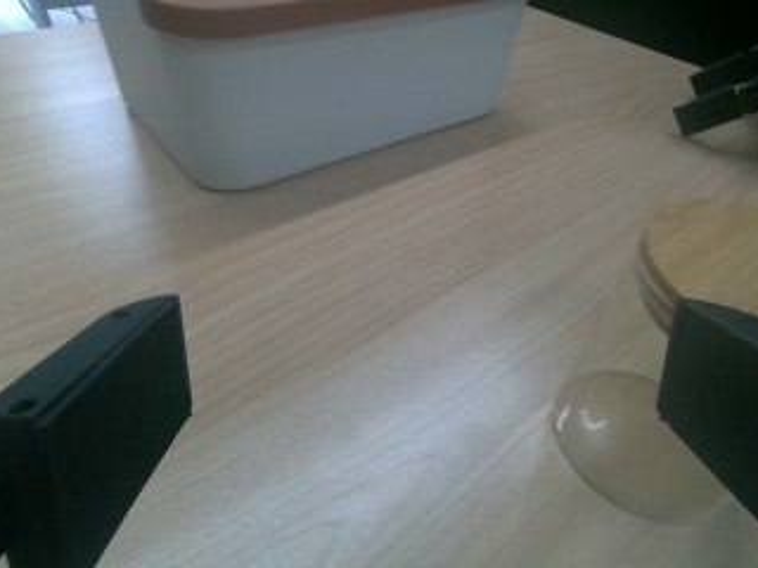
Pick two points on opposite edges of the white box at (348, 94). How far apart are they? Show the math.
Actual size ≈ 24.8 cm
Edges: (124, 94), (496, 94)
Size in the image = 496 - 124 = 372 px
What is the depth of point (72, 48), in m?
0.42
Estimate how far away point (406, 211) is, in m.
0.29
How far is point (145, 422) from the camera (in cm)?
7.8
